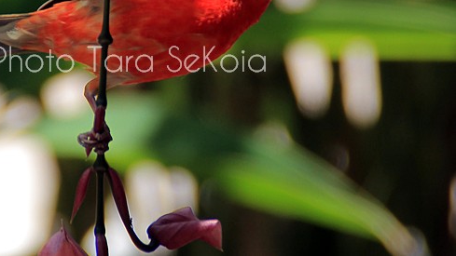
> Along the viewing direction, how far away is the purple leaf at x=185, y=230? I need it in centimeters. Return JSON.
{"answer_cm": 49.2}
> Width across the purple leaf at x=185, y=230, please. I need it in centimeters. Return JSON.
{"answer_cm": 1.4}
